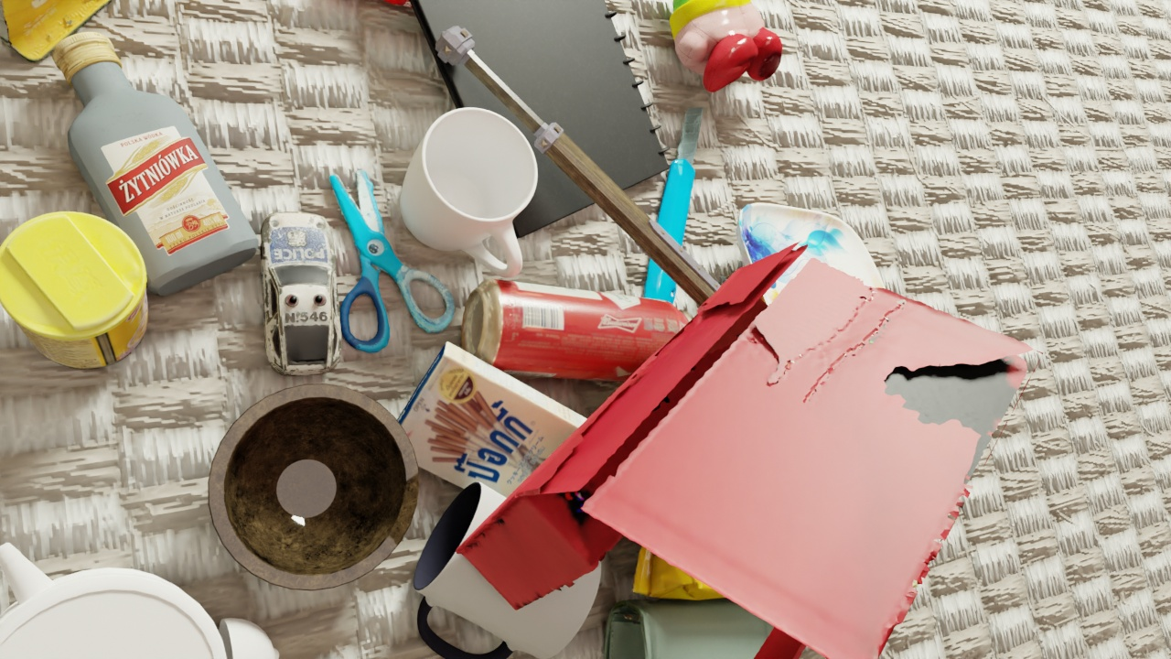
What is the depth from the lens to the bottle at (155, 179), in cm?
52.7
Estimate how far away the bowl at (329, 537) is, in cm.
52.4
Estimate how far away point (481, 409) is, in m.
0.57
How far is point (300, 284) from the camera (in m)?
0.53
